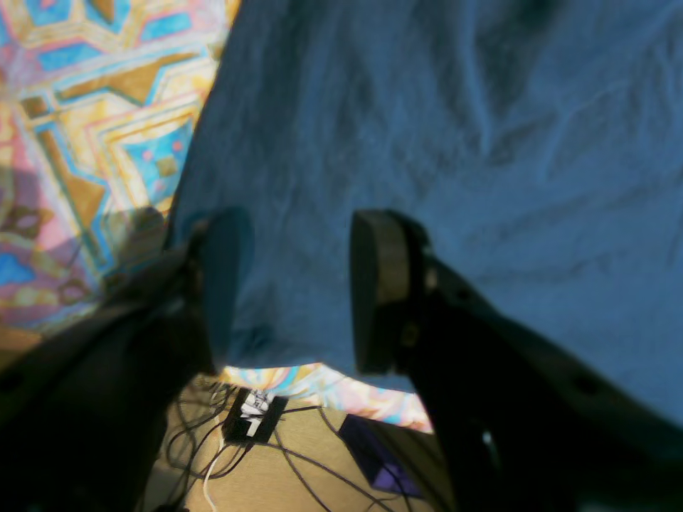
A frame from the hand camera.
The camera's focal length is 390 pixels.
**distance camera the t-shirt located at (x=485, y=178)
Say it as you would aloud.**
twenty-four centimetres

**How far is it from the t-shirt located at (x=485, y=178) over to the spot at (x=149, y=125)? Say it as you would aloud.**
eighteen centimetres

**What's the camera depth reading for the spot at (x=140, y=87)? Say it as you would aloud.**
sixteen centimetres

**Say how far the spot at (x=110, y=139) is from the spot at (x=555, y=297). Say it as you would aloud.**
twenty-eight centimetres

**How far back from the lens is the spot at (x=348, y=402)? Say it as you would aloud.**
twenty-three centimetres

